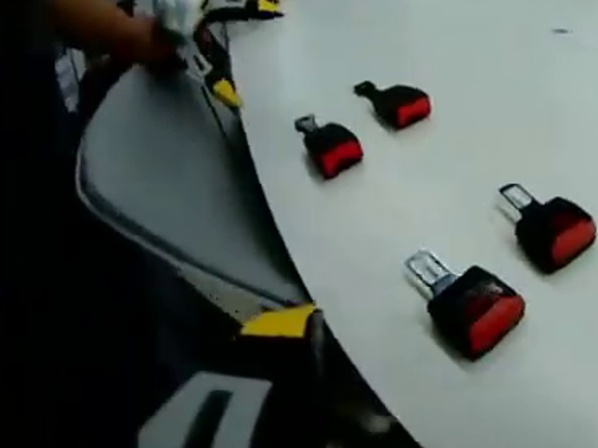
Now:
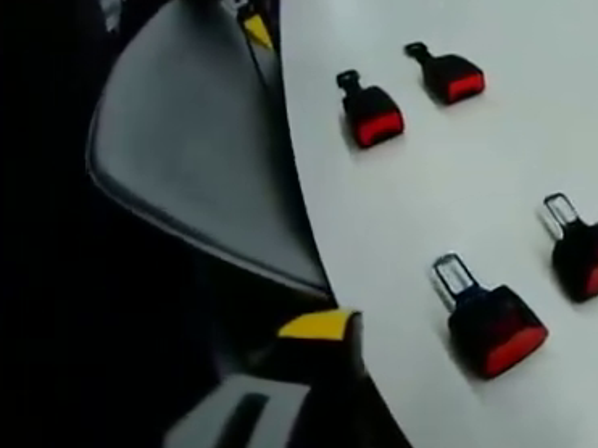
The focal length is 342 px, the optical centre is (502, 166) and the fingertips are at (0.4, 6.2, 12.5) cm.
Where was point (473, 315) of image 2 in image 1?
[450, 299]
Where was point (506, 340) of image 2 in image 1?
[486, 315]
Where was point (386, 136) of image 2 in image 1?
[347, 164]
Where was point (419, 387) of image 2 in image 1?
[409, 376]
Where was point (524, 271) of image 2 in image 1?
[492, 255]
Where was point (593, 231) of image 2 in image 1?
[549, 208]
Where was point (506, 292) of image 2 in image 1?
[478, 271]
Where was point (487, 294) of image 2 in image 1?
[460, 278]
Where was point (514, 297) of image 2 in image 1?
[486, 274]
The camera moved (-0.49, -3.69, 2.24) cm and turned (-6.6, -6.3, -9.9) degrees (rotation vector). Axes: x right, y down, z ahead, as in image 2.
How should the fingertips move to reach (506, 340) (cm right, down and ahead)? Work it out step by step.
In image 1: (486, 315)
Lens distortion: too large to triangulate
Estimated depth ≈ 18.0 cm
Right of the camera ≈ 0.2 cm
Down from the camera ≈ 10.2 cm
From the fingertips = (right, down, depth) − fingertips = (0.2, 10.2, 18.0) − (0.4, 6.2, 12.5) = (-0.2, 4.0, 5.5) cm
Would the fingertips close on that exact spot? no
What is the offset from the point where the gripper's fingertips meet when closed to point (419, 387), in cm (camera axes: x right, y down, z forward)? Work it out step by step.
In image 1: (409, 376)
Lens distortion: too large to triangulate
Estimated depth ≈ 17.7 cm
Right of the camera ≈ -5.2 cm
Down from the camera ≈ 13.9 cm
From the fingertips = (right, down, depth) − fingertips = (-5.2, 13.9, 17.7) − (0.4, 6.2, 12.5) = (-5.6, 7.7, 5.2) cm
Would the fingertips close on that exact spot? no
